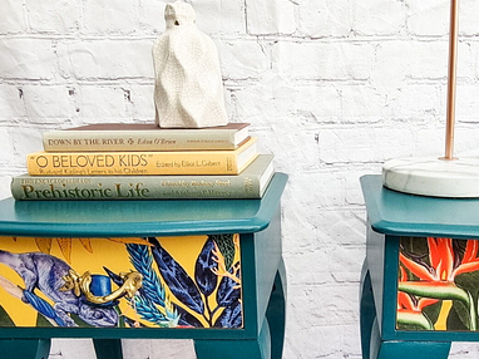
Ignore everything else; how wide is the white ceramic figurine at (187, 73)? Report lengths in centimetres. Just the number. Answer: 7.0
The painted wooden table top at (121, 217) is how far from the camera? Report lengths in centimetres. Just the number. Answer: 63.0
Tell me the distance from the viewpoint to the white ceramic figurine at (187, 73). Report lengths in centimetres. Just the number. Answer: 71.9
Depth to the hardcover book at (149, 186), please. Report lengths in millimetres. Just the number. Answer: 676
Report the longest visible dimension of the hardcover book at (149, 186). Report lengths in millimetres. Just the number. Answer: 269
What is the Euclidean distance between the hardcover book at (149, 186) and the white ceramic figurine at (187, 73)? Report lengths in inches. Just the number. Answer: 5.4
